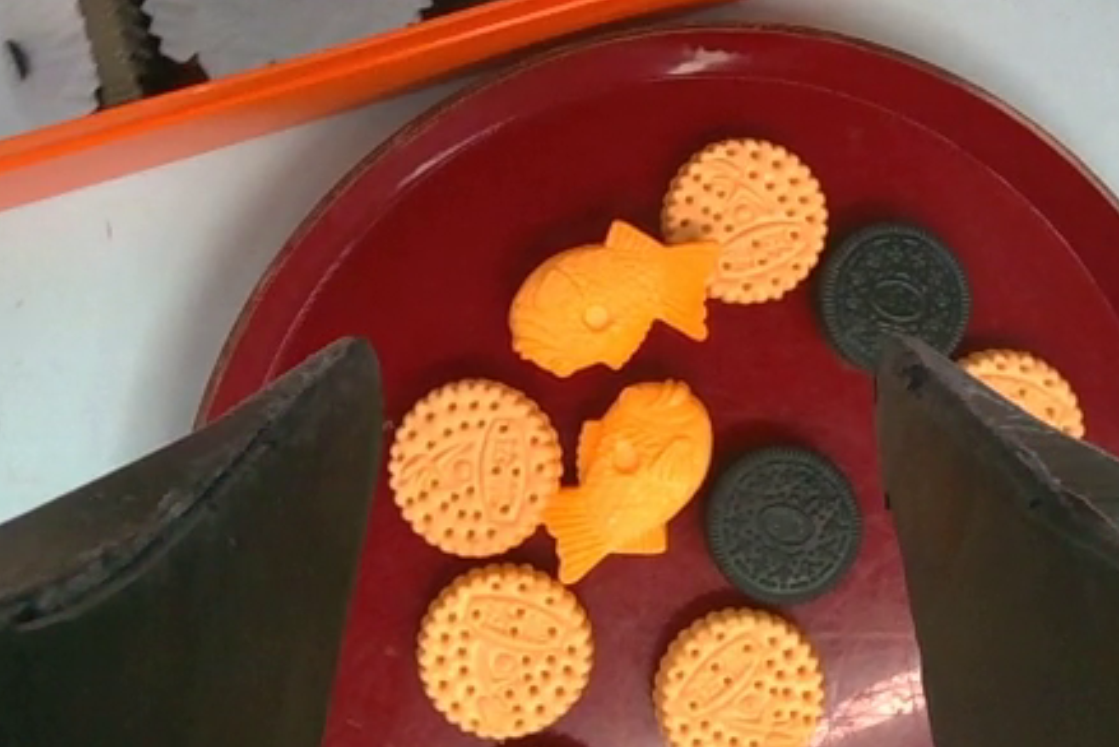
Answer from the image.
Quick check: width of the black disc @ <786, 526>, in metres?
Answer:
Best guess: 0.04 metres.
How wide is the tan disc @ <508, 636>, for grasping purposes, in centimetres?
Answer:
The tan disc @ <508, 636>: about 5 centimetres.
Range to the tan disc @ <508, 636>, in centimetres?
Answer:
I'd say 30 centimetres.
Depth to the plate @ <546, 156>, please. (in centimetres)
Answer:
Around 32 centimetres.
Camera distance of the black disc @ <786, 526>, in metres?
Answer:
Somewhere near 0.31 metres.
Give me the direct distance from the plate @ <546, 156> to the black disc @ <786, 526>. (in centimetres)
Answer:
That's roughly 13 centimetres.
